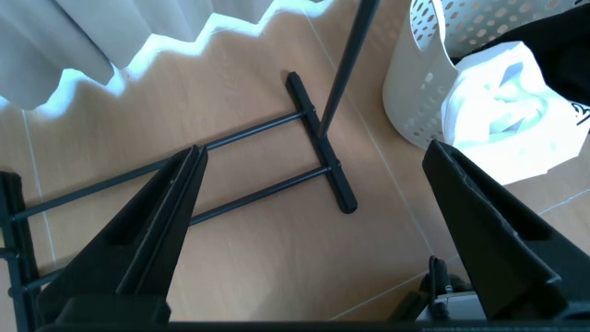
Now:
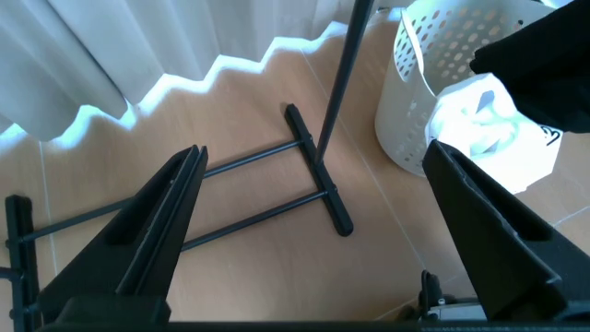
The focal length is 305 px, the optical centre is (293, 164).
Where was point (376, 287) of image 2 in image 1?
[379, 265]
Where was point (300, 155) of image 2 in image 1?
[303, 127]
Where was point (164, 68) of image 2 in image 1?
[151, 28]
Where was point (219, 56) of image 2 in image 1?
[213, 15]
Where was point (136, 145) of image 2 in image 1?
[127, 117]
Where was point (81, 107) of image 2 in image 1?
[64, 71]
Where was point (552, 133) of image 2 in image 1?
[584, 111]
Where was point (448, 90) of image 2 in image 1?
[471, 62]
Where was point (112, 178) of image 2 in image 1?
[103, 153]
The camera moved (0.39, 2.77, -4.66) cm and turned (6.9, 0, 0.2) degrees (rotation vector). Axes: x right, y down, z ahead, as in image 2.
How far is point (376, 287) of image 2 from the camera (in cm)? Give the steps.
Match in image 1: (379, 265)
Lens distortion: small
Without the rotation = (379, 265) rotated by (-6.9, 0, -0.2) degrees = (384, 307)
Shift in y = 307 - 287 = 20 px
Pixels from centre = 307 - 164 = 143 px
Depth = (focal length · move down - pixels from centre · move ahead) / shift = (305 · 2.77 - 143 · (-4.66)) / 20 = (844.85 - (-666.38)) / 20 = 1511.23 / 20 = 75.6 cm
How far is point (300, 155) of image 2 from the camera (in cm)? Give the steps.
Match in image 1: (303, 127)
Lens distortion: small
Without the rotation = (303, 127) rotated by (-6.9, 0, -0.2) degrees = (303, 164)
Shift in y = 164 - 155 = 9 px, too small to triangulate
Depth by eye ≈ 87.4 cm
